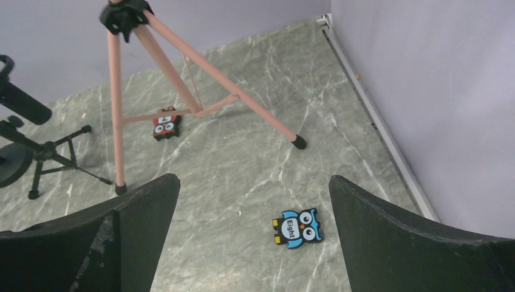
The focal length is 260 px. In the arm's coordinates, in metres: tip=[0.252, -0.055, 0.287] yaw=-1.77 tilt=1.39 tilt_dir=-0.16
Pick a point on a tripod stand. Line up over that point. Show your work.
Tripod stand: at (127, 14)
Where the gripper would land: (299, 249)
Offset right in the image ≈ -0.158 m
Offset up in the image ≈ 0.222 m
Image right, in the arm's axes = (cos(yaw), sin(yaw)) = (cos(-1.77), sin(-1.77)) = (-0.198, -0.980)
Image up, in the arm's axes = (-sin(yaw), cos(yaw)) = (0.980, -0.198)
Move = offset right × image right + offset up × image up = -0.158 × (-0.198, -0.980) + 0.222 × (0.980, -0.198) = (0.249, 0.111) m
Target = tip + move = (0.252, -0.055) + (0.249, 0.111) = (0.501, 0.056) m
Length of the move = √(0.249² + 0.111²) = 0.273 m
Already lined up (within 0.02 m)? 0.273 ≥ 0.02, so no
